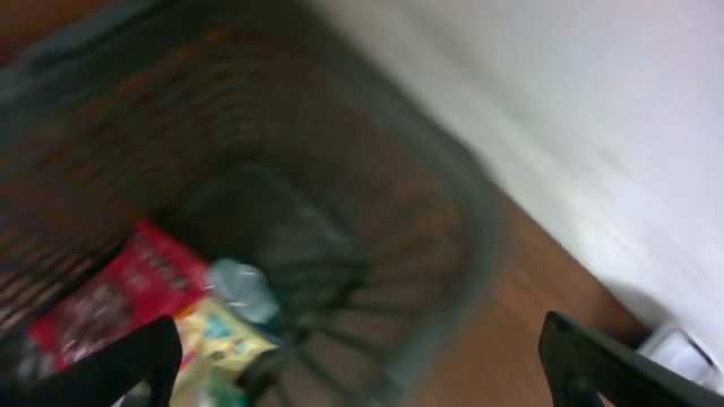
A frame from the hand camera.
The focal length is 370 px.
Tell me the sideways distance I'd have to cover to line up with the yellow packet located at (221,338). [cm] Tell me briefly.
Maybe 14.6 cm left.
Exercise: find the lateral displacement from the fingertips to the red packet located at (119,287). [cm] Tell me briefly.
Estimate: 24.8 cm left.
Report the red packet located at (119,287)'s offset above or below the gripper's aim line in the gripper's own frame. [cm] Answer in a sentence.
You'd move 16.8 cm down.
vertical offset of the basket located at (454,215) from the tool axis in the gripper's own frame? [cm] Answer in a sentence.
It's 16.8 cm down.
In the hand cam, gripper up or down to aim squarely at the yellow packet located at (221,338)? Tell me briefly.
Direction: down.
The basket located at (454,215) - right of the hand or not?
Yes
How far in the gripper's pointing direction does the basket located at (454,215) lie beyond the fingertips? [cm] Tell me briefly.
About 38.4 cm along the axis.
